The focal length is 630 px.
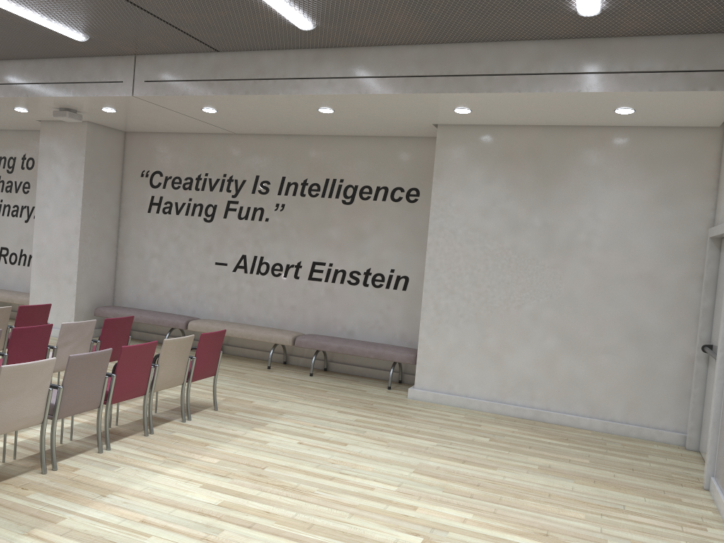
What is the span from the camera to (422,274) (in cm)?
890

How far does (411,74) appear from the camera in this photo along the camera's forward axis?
6453 mm

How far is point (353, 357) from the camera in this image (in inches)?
366

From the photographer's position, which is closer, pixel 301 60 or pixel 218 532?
pixel 218 532

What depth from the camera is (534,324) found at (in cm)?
752

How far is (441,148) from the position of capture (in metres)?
7.91

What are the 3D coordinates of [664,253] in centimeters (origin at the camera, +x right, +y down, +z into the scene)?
(338, -21, 700)

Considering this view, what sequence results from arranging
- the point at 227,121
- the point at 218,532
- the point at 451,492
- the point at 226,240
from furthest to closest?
the point at 226,240 > the point at 227,121 > the point at 451,492 > the point at 218,532

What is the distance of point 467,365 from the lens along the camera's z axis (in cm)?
781

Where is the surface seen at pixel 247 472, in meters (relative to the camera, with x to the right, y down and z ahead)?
(-0.92, 1.61, 5.05)

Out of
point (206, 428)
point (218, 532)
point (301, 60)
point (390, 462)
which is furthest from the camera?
point (301, 60)

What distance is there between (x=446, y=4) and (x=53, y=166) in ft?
24.9

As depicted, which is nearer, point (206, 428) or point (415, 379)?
point (206, 428)

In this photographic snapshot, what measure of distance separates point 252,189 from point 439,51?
4.43 meters

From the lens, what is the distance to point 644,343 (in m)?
7.09

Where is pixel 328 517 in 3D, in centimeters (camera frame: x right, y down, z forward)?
(-23, 170, 435)

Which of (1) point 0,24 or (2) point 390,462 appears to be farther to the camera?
(1) point 0,24

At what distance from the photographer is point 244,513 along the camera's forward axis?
4.30m

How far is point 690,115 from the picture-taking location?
6.38 metres

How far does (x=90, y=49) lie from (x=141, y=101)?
31.9 inches

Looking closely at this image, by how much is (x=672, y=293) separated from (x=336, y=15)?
4669 mm

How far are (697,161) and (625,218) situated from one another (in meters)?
0.94

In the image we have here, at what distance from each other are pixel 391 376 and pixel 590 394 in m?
2.54
